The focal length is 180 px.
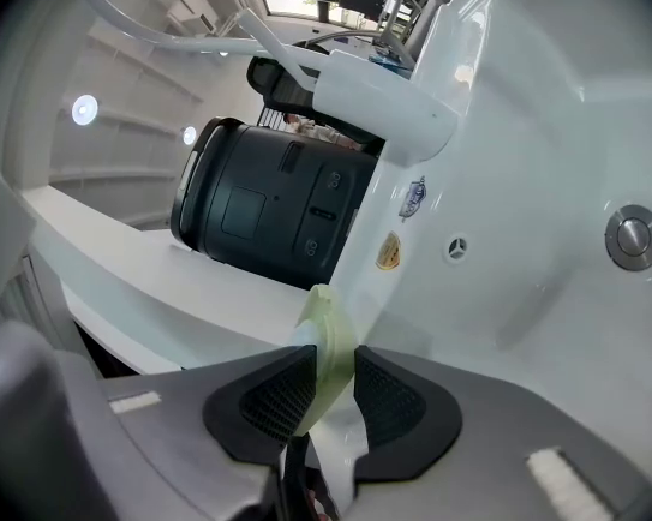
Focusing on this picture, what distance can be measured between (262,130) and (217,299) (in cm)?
57.3

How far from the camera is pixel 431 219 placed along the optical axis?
0.401 ft

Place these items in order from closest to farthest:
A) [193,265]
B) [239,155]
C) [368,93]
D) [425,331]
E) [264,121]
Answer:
[368,93] → [425,331] → [193,265] → [239,155] → [264,121]

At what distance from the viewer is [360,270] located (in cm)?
21.0

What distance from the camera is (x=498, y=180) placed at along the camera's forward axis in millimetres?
99

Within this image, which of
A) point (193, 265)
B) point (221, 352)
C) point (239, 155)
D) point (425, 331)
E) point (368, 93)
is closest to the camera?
point (368, 93)

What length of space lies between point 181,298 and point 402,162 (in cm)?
45.7

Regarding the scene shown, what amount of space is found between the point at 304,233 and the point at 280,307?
0.793ft

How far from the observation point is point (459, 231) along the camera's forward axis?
0.118 metres

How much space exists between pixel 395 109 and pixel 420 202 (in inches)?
3.00

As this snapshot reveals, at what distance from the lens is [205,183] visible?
0.527m

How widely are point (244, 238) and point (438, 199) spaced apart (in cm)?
56.3

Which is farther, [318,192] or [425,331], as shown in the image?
[318,192]

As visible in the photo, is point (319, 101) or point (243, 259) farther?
point (243, 259)

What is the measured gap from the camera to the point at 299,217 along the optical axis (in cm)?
55.4

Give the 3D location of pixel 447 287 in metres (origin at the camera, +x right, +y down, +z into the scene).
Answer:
(0.098, 0.022, 0.130)

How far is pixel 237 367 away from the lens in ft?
0.235

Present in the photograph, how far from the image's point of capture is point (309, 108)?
70.1cm

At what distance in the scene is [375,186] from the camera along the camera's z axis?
0.635 feet

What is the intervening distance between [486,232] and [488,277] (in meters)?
0.039

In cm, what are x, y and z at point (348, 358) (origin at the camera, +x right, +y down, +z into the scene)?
(1.4, 6.2, 10.6)

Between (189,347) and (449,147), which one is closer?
(449,147)

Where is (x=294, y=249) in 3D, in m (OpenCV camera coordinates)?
(-0.098, -0.036, 0.569)
